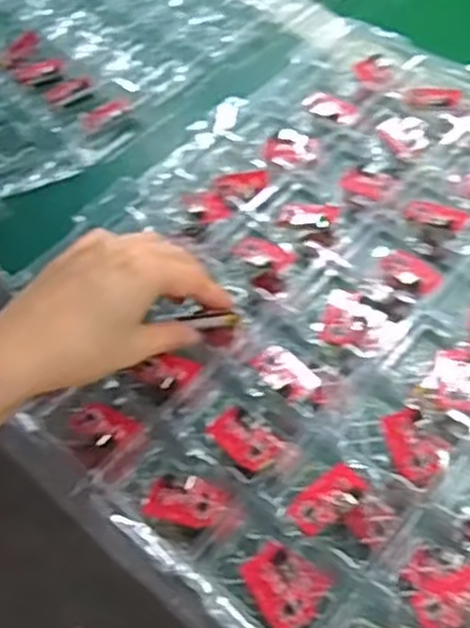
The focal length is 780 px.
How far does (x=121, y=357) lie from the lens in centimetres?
38.5

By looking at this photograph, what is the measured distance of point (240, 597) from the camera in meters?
0.354

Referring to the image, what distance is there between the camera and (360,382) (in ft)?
1.319

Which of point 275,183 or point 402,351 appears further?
point 275,183

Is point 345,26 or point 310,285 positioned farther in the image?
point 345,26

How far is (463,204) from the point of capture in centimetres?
45.9

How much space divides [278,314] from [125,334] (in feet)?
0.314

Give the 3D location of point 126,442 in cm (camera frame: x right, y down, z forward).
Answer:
(-5.4, 6.6, 40.3)

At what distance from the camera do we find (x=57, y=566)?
1285 mm

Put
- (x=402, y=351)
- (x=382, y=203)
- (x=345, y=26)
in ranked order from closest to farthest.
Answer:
1. (x=402, y=351)
2. (x=382, y=203)
3. (x=345, y=26)

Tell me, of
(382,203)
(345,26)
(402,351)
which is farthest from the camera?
(345,26)

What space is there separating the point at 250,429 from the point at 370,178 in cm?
18.5

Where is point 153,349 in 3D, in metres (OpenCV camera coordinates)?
(-0.041, 0.018, 0.406)

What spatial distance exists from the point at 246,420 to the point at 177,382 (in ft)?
0.157

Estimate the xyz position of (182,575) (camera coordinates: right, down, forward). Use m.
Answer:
(-0.022, 0.113, 0.340)

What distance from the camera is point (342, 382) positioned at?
1.332 ft

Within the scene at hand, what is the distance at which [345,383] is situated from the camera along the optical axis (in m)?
0.406

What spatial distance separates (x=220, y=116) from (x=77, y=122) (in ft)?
0.417

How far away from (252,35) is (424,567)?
437mm

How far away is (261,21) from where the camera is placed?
617mm

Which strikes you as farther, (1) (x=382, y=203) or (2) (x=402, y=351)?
(1) (x=382, y=203)

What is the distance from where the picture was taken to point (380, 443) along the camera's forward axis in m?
0.387

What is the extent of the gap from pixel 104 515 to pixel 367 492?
0.408 ft
